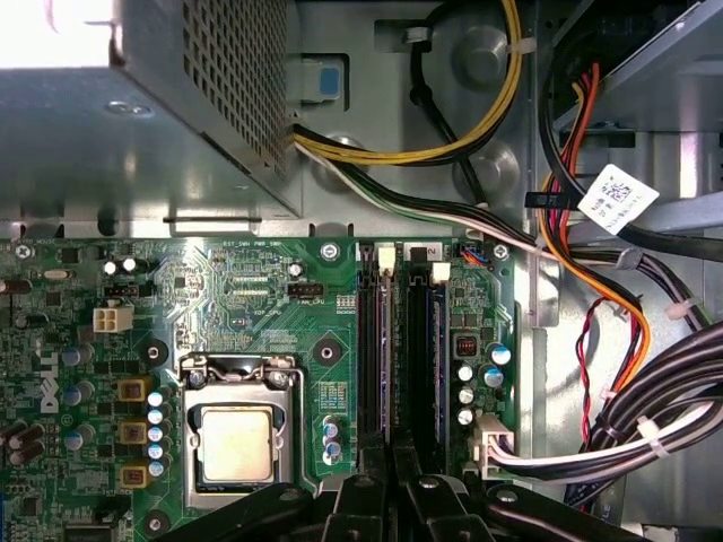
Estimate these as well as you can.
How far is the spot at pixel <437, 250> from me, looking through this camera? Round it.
Maybe 19 centimeters.

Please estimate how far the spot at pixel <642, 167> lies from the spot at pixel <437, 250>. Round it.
The distance is about 10 centimeters.

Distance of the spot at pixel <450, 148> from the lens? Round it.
Around 16 centimeters.

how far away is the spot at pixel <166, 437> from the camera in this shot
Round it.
It's about 19 centimeters away.

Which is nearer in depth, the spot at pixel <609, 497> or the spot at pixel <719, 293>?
The spot at pixel <609, 497> is nearer the lens.

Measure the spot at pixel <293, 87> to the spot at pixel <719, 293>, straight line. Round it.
My estimate is 21 centimeters.

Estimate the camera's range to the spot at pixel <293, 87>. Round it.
The spot at pixel <293, 87> sits about 18 centimeters away.

